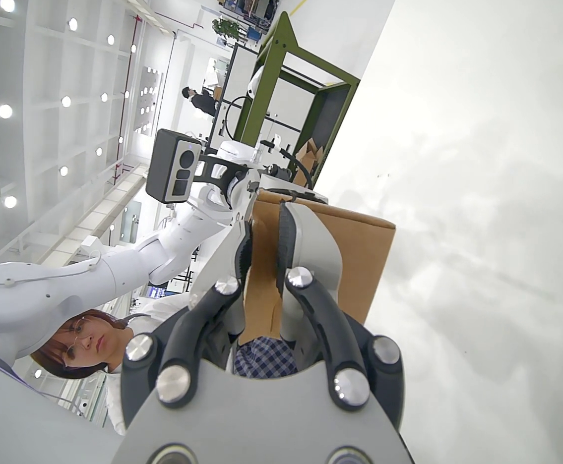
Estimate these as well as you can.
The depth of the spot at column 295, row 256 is 3.8 inches.
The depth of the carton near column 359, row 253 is 5.5 inches.
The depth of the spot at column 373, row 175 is 16.8 inches.
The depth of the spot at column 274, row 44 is 27.8 inches.
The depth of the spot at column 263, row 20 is 167.8 inches.
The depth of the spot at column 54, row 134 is 149.4 inches.
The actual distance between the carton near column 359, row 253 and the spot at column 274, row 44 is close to 32.7 inches.
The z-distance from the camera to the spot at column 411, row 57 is 14.9 inches.
